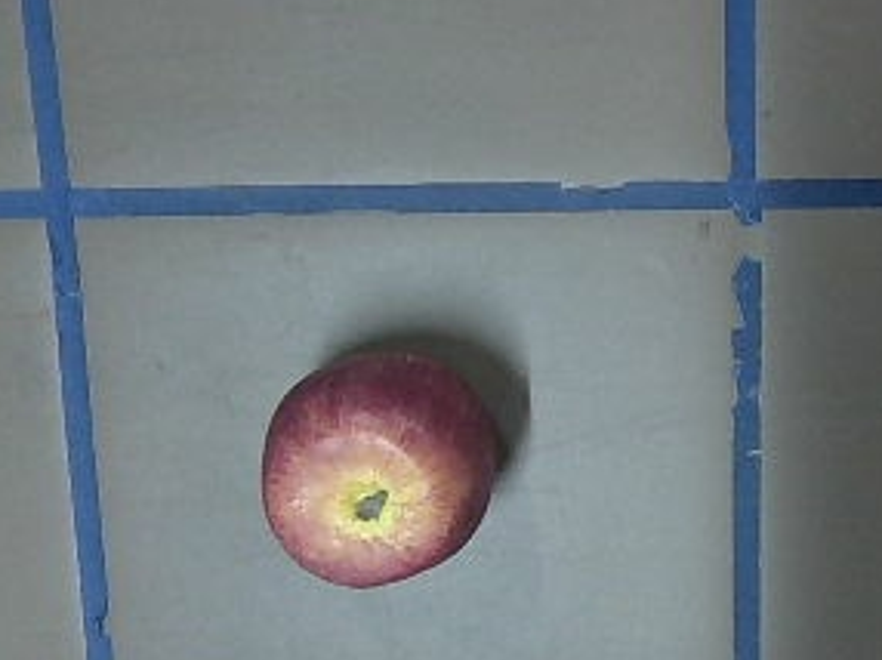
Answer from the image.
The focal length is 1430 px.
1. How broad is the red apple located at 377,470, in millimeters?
76
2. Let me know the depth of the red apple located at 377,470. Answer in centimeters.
44.5
